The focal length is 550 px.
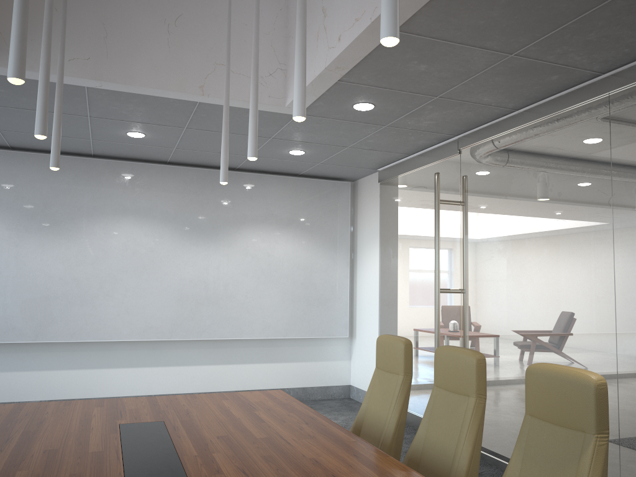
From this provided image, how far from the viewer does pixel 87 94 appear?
513 cm

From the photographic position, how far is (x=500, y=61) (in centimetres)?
423

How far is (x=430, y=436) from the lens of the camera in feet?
10.8

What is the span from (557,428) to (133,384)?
6.44m

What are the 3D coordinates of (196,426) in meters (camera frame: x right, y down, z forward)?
(-0.73, 1.14, 3.33)

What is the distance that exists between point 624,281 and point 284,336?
5088 millimetres

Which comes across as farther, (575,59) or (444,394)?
(575,59)

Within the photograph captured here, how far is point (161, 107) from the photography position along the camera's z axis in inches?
216

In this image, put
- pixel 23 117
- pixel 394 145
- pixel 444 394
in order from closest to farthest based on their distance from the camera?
pixel 444 394
pixel 23 117
pixel 394 145

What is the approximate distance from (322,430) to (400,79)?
9.55 feet

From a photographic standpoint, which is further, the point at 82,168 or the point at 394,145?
the point at 82,168

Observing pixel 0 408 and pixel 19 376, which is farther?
pixel 19 376

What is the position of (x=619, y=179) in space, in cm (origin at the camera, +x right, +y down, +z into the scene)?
(236, -46, 432)

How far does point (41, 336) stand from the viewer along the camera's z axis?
7.12 metres

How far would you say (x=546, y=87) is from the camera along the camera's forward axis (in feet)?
15.6

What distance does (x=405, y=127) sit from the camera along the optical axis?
5993 mm

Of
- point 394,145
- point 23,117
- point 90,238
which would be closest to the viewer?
point 23,117

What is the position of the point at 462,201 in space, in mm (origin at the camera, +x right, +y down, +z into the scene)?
(1632, -418, 6225)

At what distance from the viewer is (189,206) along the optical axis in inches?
312

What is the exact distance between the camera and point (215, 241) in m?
8.02

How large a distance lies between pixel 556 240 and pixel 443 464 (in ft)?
8.54

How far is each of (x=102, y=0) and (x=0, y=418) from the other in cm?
350

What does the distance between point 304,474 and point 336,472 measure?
0.15 metres
